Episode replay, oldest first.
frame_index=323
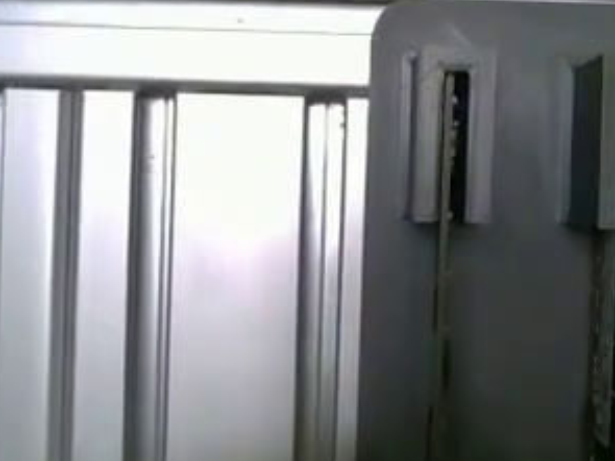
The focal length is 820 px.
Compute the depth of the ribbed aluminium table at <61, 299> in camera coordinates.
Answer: 20.0 cm
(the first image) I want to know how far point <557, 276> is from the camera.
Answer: 17.9 cm
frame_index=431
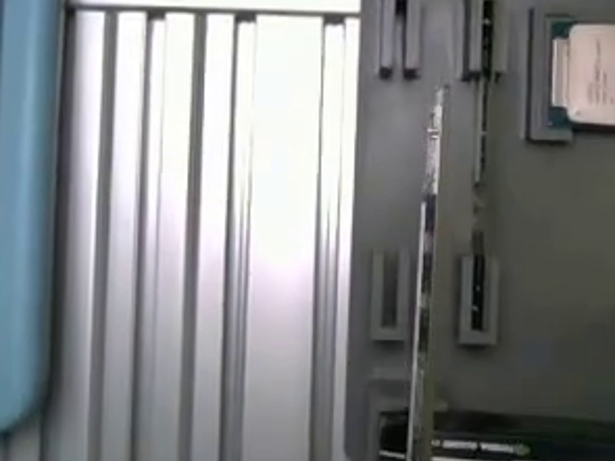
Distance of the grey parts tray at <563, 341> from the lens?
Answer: 34.8 cm
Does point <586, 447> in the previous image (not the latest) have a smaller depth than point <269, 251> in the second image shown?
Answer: yes
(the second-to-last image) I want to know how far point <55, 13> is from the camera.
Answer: 19.5 cm
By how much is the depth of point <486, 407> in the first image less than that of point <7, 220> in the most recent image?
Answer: 14.9 cm
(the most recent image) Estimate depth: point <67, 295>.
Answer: 37.0 cm
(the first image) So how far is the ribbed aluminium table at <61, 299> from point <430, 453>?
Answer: 9.3 cm
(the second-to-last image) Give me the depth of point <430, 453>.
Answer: 17.8 cm
